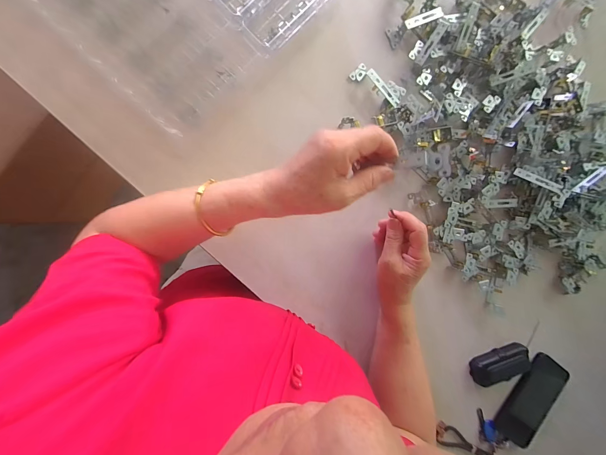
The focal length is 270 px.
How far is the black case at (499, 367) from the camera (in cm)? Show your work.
Edge pixels: (470, 374), (528, 355)
Physical size ≈ 11.1 cm
Size in pixels = √((528 - 470)² + (374 - 355)²) = 61 px
Depth = focal length · physical size / size in pixels = 270 · 11.1 / 61 = 49.1 cm
